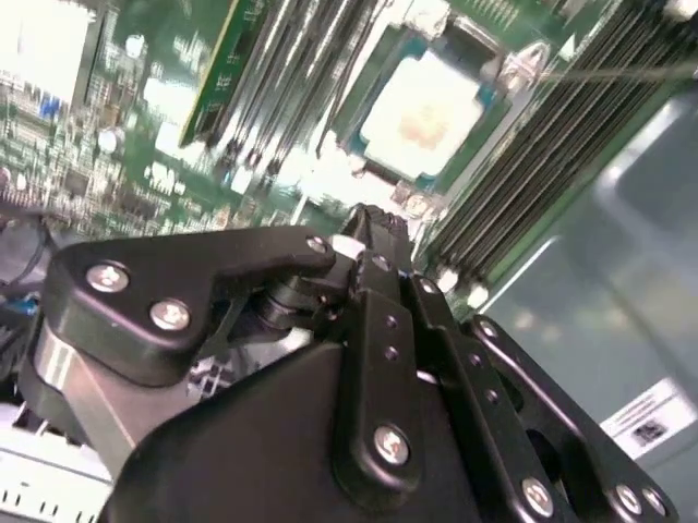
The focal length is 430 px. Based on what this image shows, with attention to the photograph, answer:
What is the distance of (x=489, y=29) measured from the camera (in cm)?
17.7

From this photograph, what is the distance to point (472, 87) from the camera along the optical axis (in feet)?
0.599

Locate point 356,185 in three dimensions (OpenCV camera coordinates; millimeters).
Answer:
(5, -36, 212)

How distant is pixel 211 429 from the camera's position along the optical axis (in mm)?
59

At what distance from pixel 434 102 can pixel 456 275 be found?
88 millimetres

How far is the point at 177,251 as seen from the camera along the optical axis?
83 millimetres

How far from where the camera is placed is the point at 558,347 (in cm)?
18.8

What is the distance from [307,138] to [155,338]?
0.505 feet

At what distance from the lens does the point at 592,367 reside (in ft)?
0.552

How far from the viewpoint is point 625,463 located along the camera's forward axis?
89mm

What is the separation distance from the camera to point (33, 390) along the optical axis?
75mm

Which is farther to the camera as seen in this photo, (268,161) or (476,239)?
(476,239)

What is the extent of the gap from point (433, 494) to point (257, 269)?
54 mm

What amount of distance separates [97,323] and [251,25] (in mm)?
141

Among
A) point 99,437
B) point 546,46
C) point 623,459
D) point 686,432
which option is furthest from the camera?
point 546,46

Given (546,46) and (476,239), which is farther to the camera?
(476,239)

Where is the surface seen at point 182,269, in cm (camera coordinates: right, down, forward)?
(-3.0, 0.2, 7.9)
